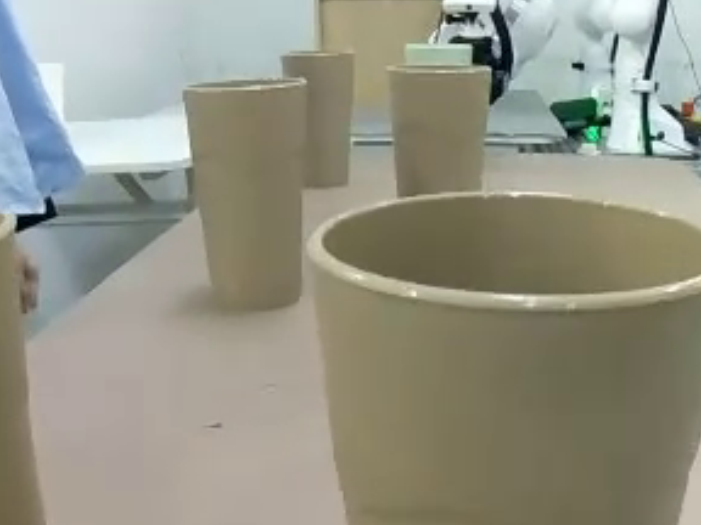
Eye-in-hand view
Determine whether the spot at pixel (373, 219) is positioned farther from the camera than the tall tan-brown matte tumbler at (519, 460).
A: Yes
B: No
A: Yes
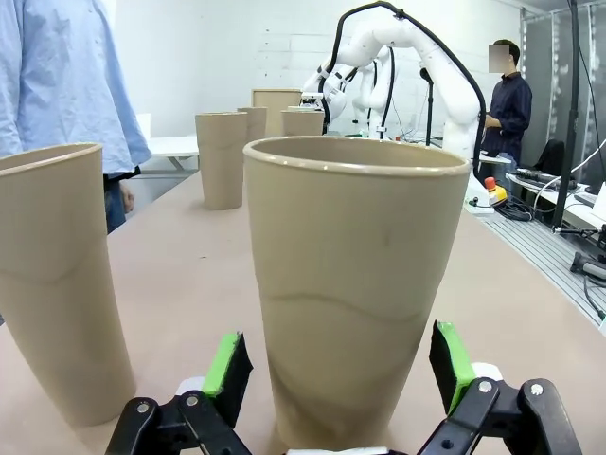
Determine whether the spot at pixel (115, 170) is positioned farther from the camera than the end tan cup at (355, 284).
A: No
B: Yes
B: Yes
